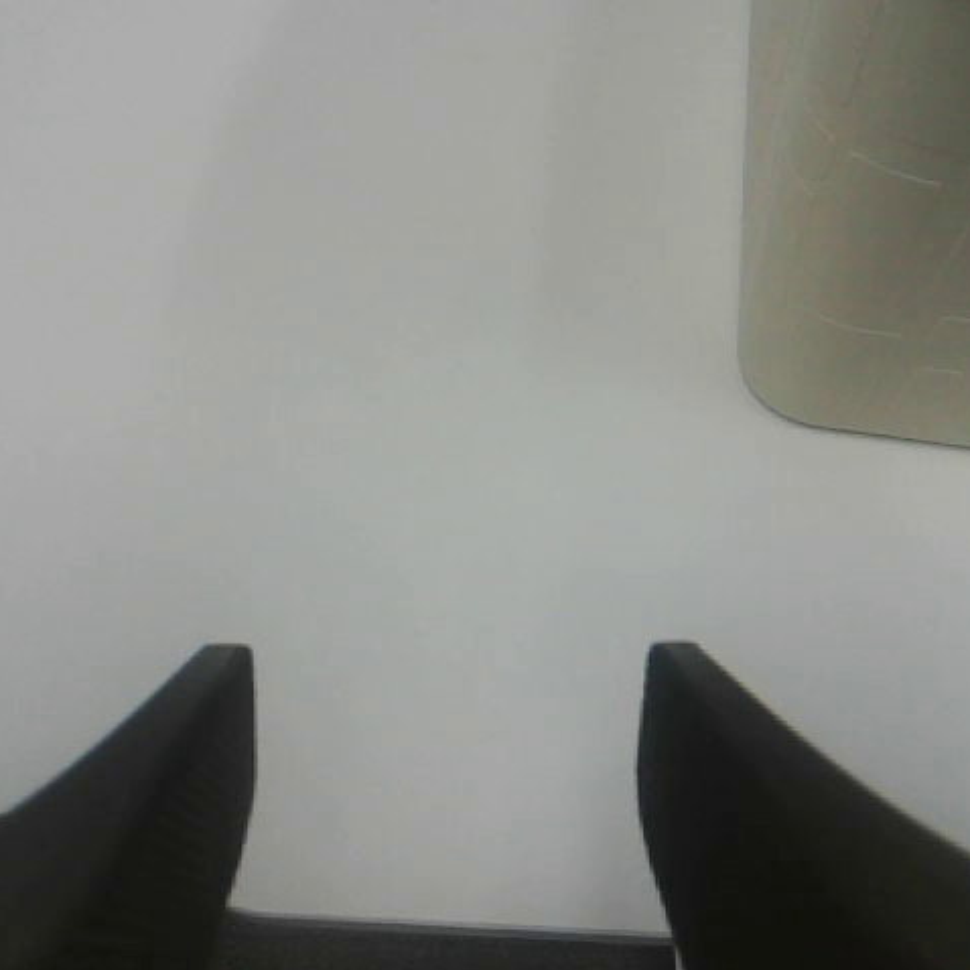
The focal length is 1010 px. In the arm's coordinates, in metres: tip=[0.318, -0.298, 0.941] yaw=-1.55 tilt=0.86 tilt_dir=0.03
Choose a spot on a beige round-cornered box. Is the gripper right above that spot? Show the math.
Beige round-cornered box: pixel (914, 224)
Where the gripper would land: (434, 886)
Error right in the picture ~ 0.130 m
Error up in the picture ~ 0.157 m
Picture right, in the arm's axes = (cos(yaw), sin(yaw)) = (cos(-1.55), sin(-1.55)) = (0.021, -1.000)
Picture up, in the arm's axes = (-sin(yaw), cos(yaw)) = (1.000, 0.021)
Move = error right * picture right + error up * picture up = 0.130 * (0.021, -1.000) + 0.157 * (1.000, 0.021) = (0.160, -0.127) m
Goal = tip + move = (0.318, -0.298) + (0.160, -0.127) = (0.478, -0.425) m
Distance to move = sqrt(0.160**2 + (-0.127)**2) = 0.204 m
Lined up (within 0.02 m)? 0.204 >= 0.02, so no
